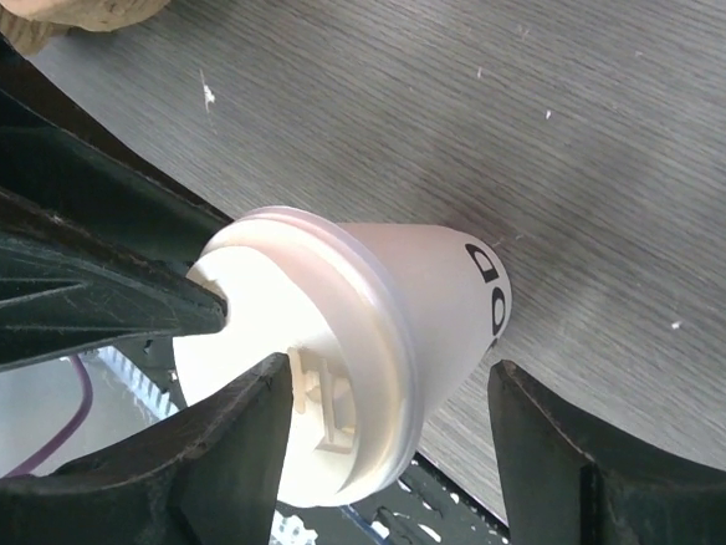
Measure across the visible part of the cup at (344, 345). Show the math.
Actual span ≈ 7.9 cm
Edge pixels: (207, 247), (435, 410)
Span in the image = √((435 - 207)² + (410 - 247)²) = 280 px
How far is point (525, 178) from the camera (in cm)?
22.2
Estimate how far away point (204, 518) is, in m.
0.083
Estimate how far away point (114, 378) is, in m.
0.419
